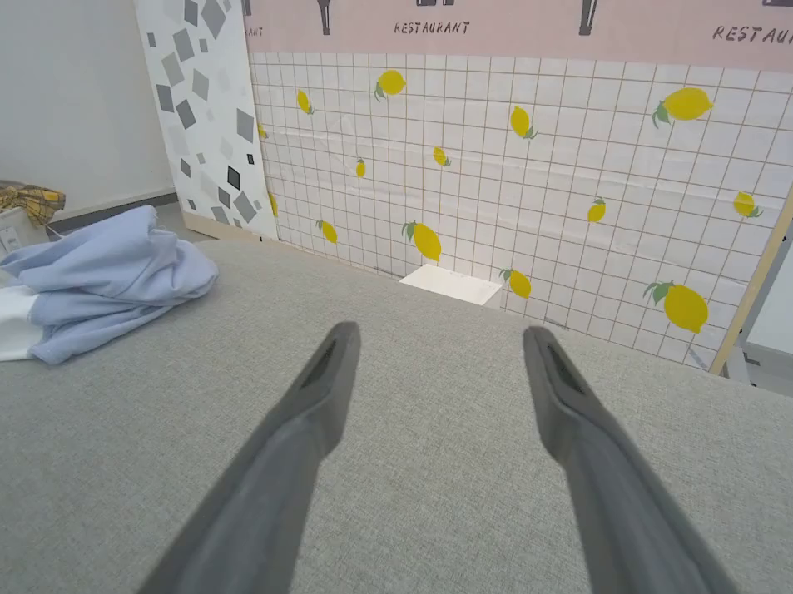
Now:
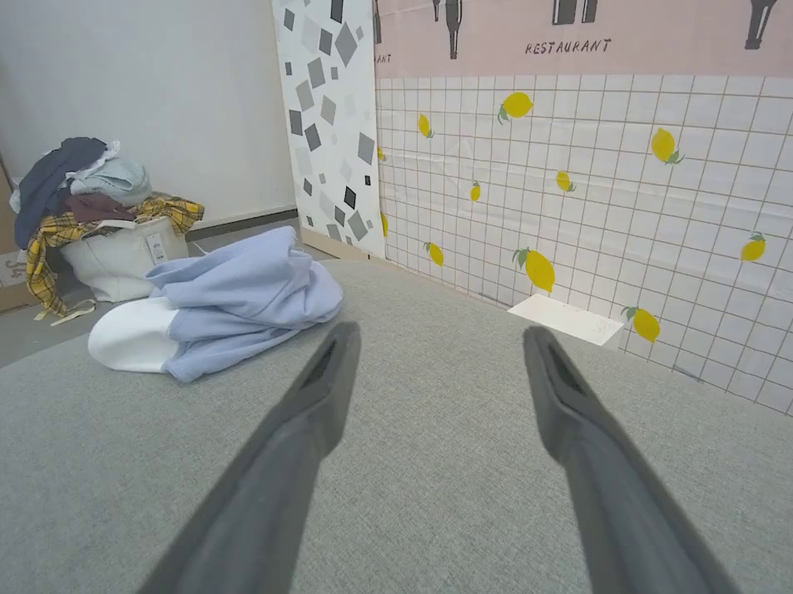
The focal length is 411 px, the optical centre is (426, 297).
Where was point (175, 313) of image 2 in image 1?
[34, 298]
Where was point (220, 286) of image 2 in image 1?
[79, 268]
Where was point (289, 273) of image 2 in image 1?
[152, 250]
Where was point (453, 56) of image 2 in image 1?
[325, 32]
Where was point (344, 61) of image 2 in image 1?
[213, 33]
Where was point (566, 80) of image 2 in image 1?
[434, 60]
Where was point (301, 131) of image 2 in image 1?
[172, 108]
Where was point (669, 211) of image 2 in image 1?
[529, 182]
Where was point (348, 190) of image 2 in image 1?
[230, 169]
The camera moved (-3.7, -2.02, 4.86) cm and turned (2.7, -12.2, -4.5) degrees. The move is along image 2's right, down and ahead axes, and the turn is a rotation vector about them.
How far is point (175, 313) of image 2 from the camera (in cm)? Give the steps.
Match in image 1: (34, 298)
Lens distortion: too large to triangulate
Estimated depth ≈ 34.9 cm
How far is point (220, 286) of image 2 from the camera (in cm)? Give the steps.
Match in image 1: (79, 268)
Lens distortion: too large to triangulate
Estimated depth ≈ 34.5 cm
